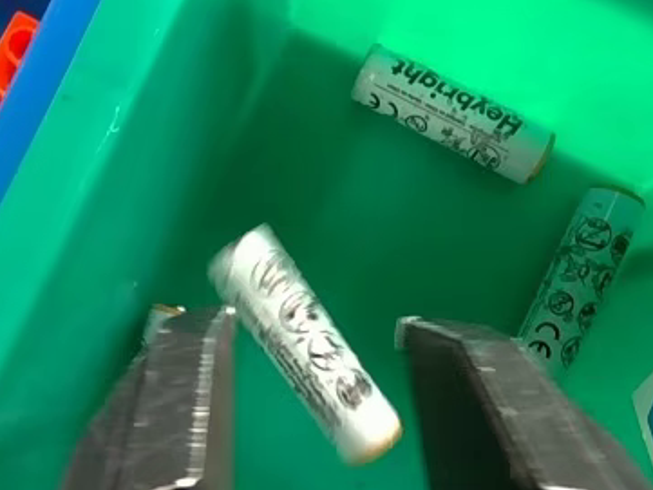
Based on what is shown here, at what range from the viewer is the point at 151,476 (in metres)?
0.061

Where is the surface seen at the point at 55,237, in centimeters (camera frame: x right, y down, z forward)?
(-3.9, -0.1, 10.1)

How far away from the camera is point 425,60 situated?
184mm

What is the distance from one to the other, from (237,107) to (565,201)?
89mm

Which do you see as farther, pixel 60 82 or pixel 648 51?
pixel 648 51

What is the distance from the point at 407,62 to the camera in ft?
0.608

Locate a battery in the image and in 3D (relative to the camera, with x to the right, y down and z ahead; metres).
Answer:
(304, 342), at (-0.004, 0.018, 0.132)

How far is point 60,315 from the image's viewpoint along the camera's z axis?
11.1 centimetres

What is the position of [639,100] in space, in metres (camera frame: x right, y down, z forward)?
(0.066, -0.030, 0.160)

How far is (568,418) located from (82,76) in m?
0.081

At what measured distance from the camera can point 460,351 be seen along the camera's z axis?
8.5 cm

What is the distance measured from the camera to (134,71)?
4.23 inches

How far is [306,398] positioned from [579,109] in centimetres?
9.7

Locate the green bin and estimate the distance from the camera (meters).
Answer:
[297, 176], 0.191 meters

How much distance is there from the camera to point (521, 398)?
0.248ft

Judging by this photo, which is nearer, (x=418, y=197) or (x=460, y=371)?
(x=460, y=371)

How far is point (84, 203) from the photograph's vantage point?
0.103m

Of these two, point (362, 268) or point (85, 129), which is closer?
point (85, 129)
